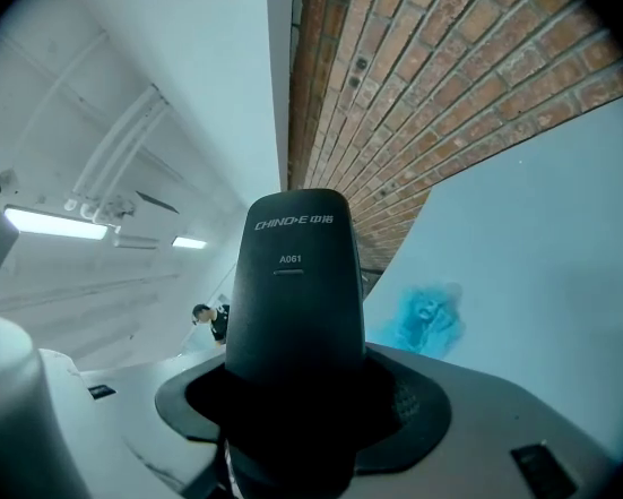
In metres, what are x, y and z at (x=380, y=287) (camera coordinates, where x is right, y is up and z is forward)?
(0.201, -0.110, 0.472)

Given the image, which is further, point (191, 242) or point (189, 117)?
point (191, 242)

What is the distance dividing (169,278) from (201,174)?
253.9 cm

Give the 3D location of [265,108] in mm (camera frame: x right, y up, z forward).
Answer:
(-180, 579, 571)

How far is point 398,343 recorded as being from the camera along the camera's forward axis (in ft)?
0.78

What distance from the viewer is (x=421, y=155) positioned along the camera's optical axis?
0.50 metres

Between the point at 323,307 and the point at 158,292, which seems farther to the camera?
the point at 158,292

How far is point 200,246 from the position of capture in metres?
3.58

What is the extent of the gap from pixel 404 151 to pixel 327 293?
0.68 m

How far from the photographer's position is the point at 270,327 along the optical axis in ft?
0.22

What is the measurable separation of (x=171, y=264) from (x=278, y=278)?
421.9 centimetres

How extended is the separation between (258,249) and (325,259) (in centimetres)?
3.3

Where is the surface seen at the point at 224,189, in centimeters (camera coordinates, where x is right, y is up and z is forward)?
(-189.1, 133.2, 338.2)

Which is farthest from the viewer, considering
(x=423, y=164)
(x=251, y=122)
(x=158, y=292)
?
(x=158, y=292)

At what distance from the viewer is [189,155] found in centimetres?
196.3

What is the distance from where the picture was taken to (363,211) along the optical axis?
1103 mm

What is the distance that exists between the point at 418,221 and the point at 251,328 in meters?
0.60

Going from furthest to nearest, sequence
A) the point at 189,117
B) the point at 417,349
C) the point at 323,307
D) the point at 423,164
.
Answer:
the point at 189,117 > the point at 423,164 > the point at 417,349 > the point at 323,307

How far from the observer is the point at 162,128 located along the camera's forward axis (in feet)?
4.29

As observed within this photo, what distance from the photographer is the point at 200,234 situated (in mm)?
3582

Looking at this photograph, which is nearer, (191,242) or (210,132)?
(210,132)

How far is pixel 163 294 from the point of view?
3.22 m

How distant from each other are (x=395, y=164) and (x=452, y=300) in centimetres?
57.3
